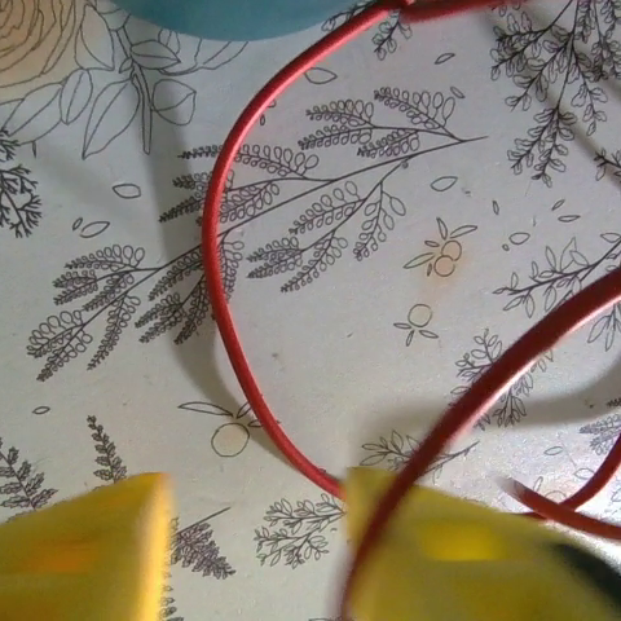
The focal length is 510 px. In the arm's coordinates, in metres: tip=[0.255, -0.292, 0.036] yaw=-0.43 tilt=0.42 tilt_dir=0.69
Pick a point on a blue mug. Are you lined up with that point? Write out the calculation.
Blue mug: at (227, 20)
Where the gripper would land: (239, 457)
Gap right in the image ~ -0.003 m
Gap up in the image ~ 0.084 m
Image right, in the arm's axes = (cos(yaw), sin(yaw)) = (cos(-0.43), sin(-0.43)) = (0.909, -0.417)
Image up, in the arm's axes = (-sin(yaw), cos(yaw)) = (0.417, 0.909)
Move = gap right * image right + gap up * image up = -0.003 * (0.909, -0.417) + 0.084 * (0.417, 0.909) = (0.032, 0.078) m
Goal = tip + move = (0.255, -0.292) + (0.032, 0.078) = (0.287, -0.214) m
Length of the move = sqrt(0.032**2 + 0.078**2) = 0.084 m
Lined up (within 0.02 m)? 0.084 >= 0.02, so no
